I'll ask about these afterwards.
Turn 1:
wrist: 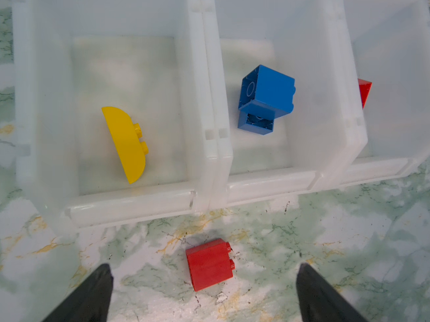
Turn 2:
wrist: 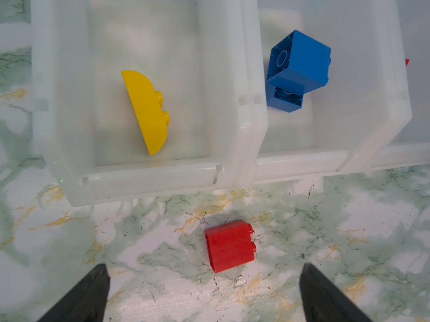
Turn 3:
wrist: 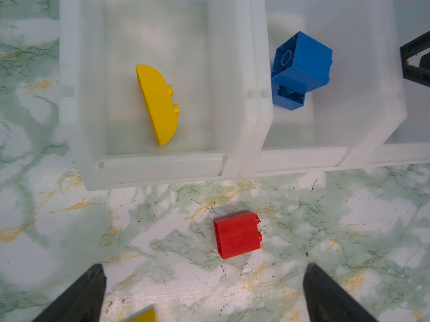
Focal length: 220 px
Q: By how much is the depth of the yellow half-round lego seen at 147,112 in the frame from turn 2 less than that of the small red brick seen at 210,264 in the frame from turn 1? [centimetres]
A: 3.8 centimetres
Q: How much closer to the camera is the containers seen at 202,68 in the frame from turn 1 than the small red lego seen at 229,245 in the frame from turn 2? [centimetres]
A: 3.6 centimetres
